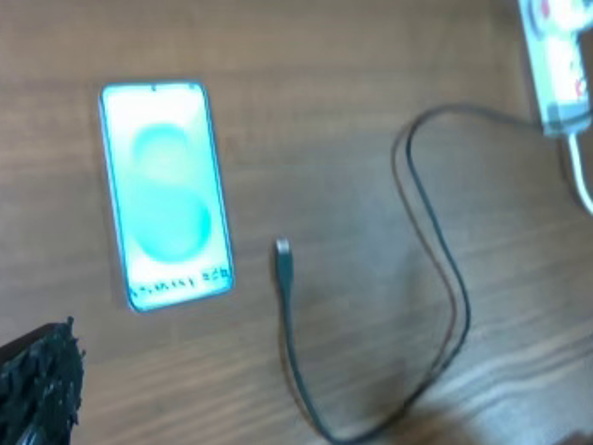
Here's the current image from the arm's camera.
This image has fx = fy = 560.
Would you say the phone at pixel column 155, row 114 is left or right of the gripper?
left
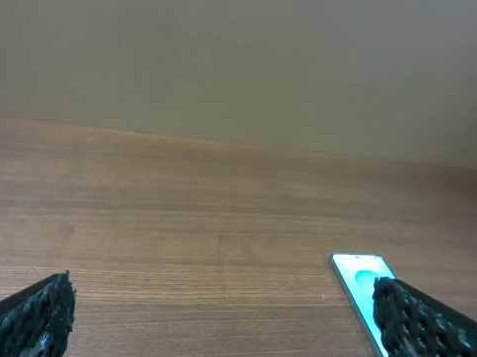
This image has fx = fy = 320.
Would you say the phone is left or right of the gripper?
right
